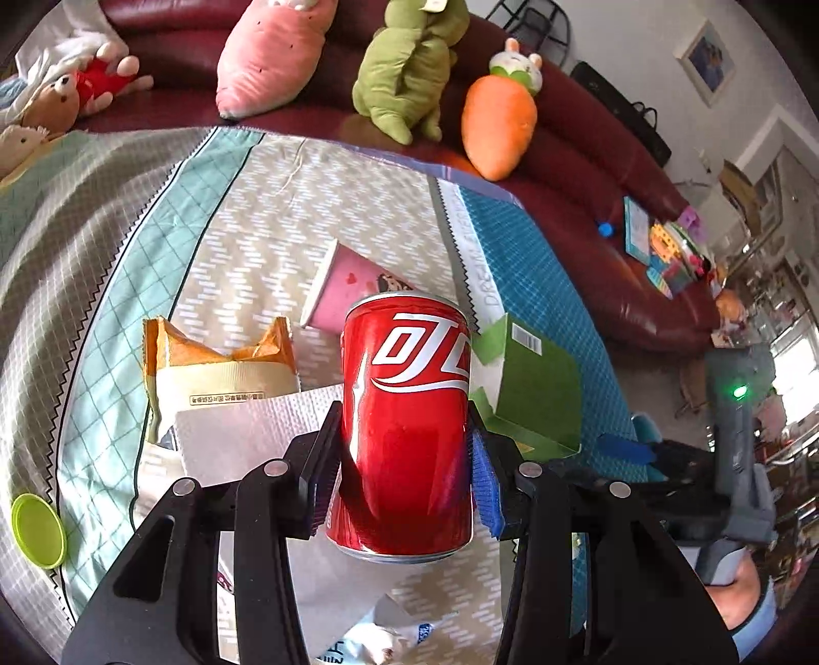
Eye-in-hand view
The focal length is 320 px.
- For the red aluminium drink can, is its width over 0.89 inches?
- Yep.
- Which object has the greater depth, the red aluminium drink can or the green box?
- The green box.
- The yellow-orange snack bag is how far from the camera?
- 5.7 inches.
